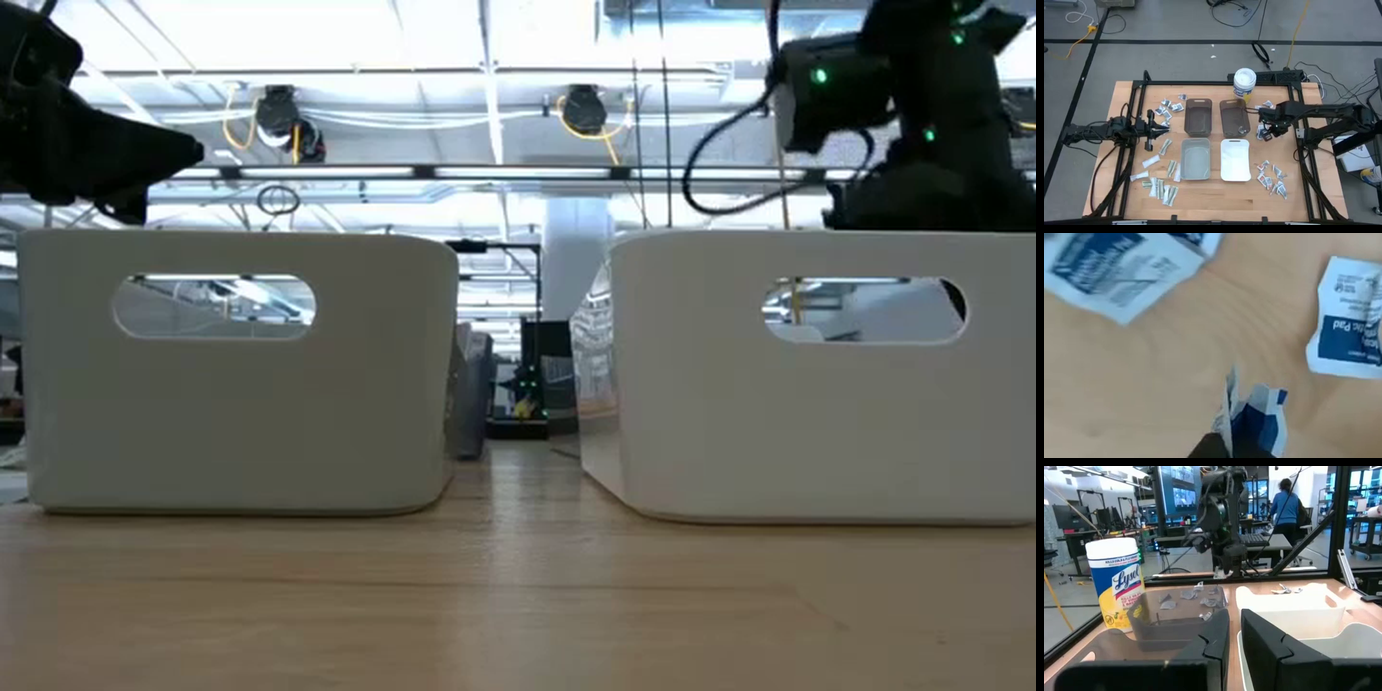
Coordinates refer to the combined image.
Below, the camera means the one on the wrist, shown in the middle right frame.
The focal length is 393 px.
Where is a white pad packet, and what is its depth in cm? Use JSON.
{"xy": [1354, 317], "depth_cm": 16.8}
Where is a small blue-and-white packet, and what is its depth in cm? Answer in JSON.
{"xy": [1255, 422], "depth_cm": 11.3}
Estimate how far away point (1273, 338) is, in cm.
17.3
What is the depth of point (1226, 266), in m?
0.16
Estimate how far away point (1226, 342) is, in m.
0.17
